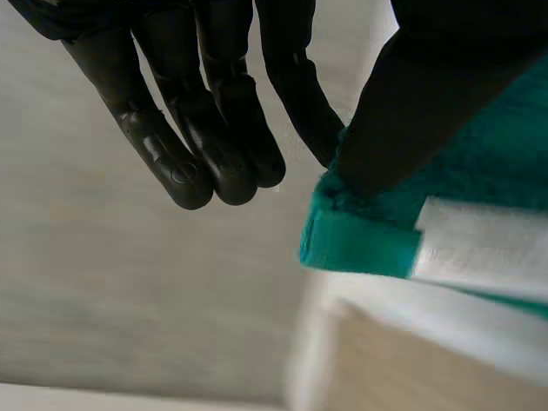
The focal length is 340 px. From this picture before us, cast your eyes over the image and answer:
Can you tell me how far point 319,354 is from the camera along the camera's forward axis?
1.364 feet

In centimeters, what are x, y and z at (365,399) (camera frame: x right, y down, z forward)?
(9.3, 19.6, 34.1)

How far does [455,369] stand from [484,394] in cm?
2.8

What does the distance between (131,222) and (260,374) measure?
1.113ft

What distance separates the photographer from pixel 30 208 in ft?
1.582

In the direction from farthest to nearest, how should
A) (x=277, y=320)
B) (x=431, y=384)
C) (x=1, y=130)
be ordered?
(x=277, y=320), (x=1, y=130), (x=431, y=384)

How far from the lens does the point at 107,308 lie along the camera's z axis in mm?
518

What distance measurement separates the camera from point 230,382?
1.880 feet

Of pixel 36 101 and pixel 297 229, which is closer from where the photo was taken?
pixel 36 101

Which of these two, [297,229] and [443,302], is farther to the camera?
[297,229]

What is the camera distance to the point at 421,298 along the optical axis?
1.135ft

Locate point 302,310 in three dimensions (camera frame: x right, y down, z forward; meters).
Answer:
(0.050, 0.188, 0.608)

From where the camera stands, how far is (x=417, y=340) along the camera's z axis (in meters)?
0.315

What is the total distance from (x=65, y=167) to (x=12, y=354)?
0.949 feet

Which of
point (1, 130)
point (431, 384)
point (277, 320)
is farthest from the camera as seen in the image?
point (277, 320)

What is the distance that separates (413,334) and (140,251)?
15.59 inches

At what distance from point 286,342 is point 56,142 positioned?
0.486 metres

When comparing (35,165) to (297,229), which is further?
(297,229)

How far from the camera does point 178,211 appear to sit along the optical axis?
0.533 meters

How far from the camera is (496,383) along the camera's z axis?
239 millimetres

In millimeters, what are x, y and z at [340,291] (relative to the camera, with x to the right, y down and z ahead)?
(95, 124, 489)

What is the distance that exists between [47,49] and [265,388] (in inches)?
24.61

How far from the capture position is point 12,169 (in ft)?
1.547
